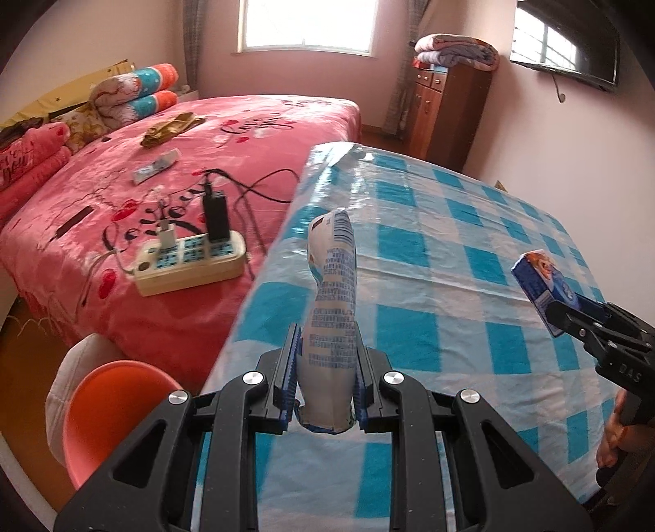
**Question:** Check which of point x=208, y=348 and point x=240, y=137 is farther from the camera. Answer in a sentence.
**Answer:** Point x=240, y=137 sits farther back.

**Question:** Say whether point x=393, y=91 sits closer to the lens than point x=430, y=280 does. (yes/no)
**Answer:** No

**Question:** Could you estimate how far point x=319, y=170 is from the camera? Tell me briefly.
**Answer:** Around 0.345 m.

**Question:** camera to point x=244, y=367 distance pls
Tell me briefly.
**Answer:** About 0.155 m.

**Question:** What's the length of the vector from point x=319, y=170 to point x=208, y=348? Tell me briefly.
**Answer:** About 0.283 m.

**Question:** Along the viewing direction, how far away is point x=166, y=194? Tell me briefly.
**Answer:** About 0.490 m.

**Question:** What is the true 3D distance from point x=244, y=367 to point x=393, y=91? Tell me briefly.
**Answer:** Roughly 2.693 m in a straight line.

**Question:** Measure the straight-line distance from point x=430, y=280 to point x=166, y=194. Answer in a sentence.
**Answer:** It's about 0.571 m.

